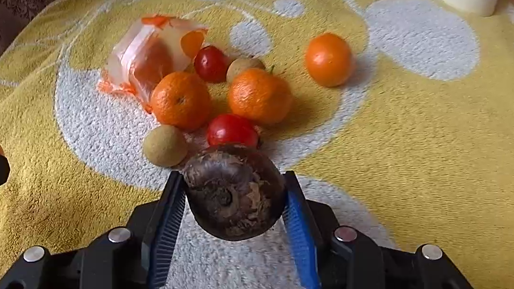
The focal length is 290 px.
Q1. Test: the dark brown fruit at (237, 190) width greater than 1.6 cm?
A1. yes

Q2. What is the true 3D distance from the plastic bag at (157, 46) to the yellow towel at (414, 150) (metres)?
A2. Estimated: 0.193 m.

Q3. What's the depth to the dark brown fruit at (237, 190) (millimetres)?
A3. It's roughly 104 mm from the lens.

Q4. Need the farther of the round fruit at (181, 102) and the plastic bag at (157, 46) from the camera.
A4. It would be the plastic bag.

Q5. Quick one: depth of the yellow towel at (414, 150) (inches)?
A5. I'd say 6.3 in.

